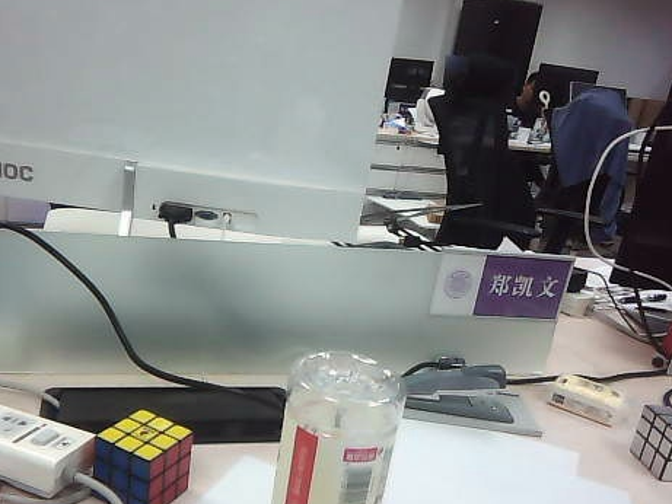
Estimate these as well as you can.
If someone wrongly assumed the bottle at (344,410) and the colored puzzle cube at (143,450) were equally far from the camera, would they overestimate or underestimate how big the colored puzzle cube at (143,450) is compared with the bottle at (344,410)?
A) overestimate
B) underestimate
B)
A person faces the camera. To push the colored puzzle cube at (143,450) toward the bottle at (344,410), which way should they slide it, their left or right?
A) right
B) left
B)
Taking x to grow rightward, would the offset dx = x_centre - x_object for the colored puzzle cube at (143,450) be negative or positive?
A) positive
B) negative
A)
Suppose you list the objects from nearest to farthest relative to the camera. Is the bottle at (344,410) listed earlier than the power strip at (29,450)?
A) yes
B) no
A)
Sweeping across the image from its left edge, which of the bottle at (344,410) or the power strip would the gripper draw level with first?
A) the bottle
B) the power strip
B)
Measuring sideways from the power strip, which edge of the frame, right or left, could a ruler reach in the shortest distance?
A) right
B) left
B)
